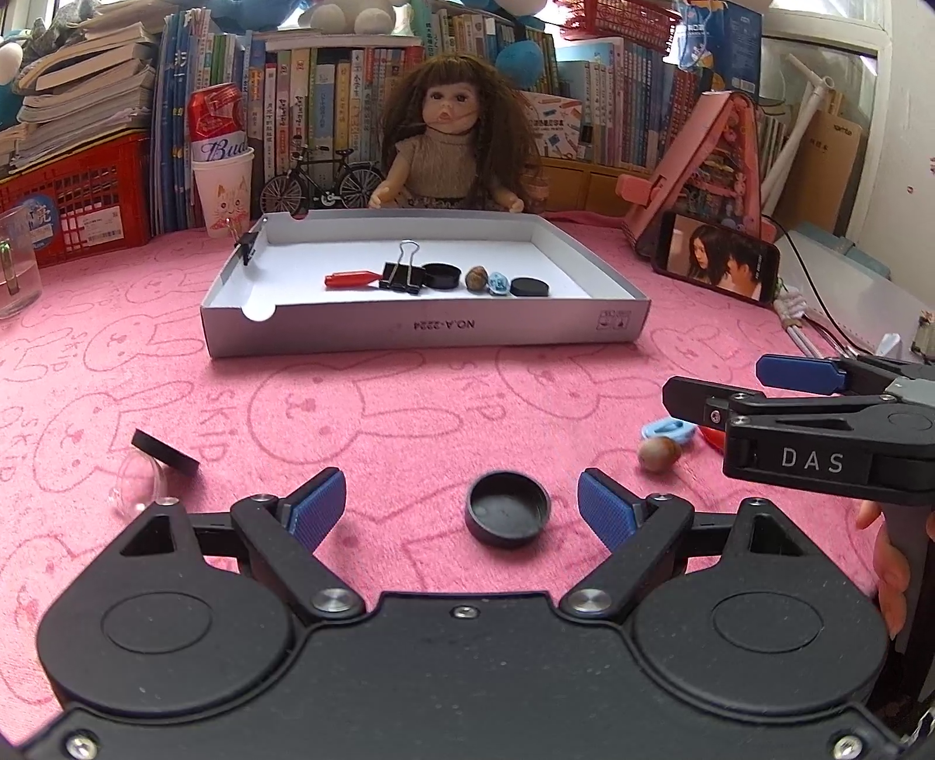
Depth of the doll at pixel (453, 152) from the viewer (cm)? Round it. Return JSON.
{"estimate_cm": 46}
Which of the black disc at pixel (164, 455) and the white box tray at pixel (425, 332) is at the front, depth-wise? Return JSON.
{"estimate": "black disc"}
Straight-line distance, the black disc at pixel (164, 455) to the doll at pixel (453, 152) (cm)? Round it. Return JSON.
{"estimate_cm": 44}
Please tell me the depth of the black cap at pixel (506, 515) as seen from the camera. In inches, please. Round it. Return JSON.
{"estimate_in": 7}
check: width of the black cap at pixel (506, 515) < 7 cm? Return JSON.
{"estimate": true}
